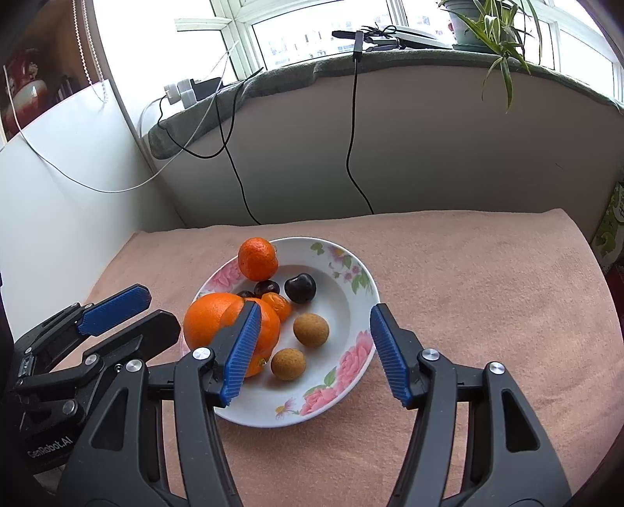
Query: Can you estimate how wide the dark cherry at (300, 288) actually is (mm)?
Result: 27 mm
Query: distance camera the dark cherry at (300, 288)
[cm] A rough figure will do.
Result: 21 cm
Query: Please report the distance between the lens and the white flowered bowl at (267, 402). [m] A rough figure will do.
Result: 0.14 m
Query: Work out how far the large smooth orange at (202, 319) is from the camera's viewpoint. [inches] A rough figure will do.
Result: 6 in
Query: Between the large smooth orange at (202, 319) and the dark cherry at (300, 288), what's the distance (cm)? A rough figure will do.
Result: 9 cm
